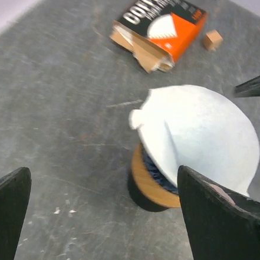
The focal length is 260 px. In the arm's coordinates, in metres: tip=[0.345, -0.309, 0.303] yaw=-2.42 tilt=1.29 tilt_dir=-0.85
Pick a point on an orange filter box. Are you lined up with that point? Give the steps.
Orange filter box: pixel (160, 25)
Where the gripper would land if lowered vertically: (106, 222)
Gap right in the picture: about 0.106 m
Gap up in the picture: about 0.353 m
Picture right, in the arm's axes = (cos(yaw), sin(yaw)) = (cos(-2.42), sin(-2.42)) = (-0.751, -0.661)
Picture up, in the arm's axes = (-sin(yaw), cos(yaw)) = (0.661, -0.751)
Move = gap right * picture right + gap up * picture up = 0.106 * (-0.751, -0.661) + 0.353 * (0.661, -0.751) = (0.154, -0.335) m
Target = tip + move = (0.345, -0.309) + (0.154, -0.335) = (0.499, -0.644) m
Length of the move = sqrt(0.154^2 + (-0.335)^2) = 0.369 m
Lined up (within 0.02 m)? 0.369 >= 0.02, so no
